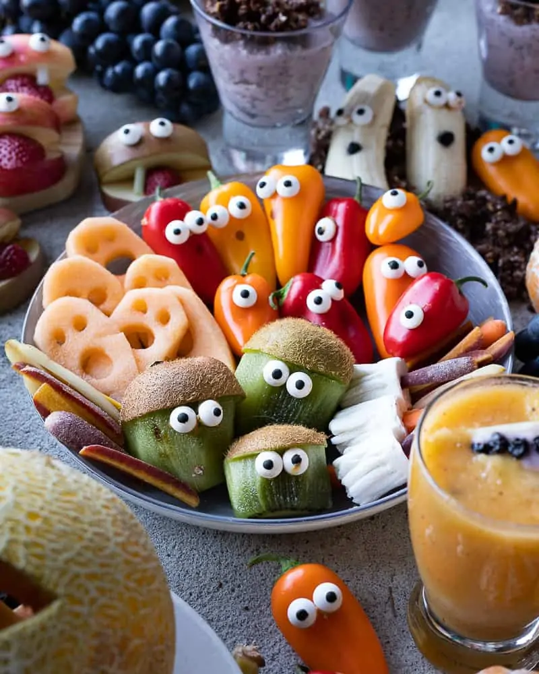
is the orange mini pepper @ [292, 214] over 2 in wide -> No
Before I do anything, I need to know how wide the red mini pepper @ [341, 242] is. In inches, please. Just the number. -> 1.4
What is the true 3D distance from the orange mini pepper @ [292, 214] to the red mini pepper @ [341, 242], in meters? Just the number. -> 0.035
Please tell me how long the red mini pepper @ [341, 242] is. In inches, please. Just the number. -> 2.8
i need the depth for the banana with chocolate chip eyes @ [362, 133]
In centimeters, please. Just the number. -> 88.1
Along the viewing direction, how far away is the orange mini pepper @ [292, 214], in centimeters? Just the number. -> 79.8
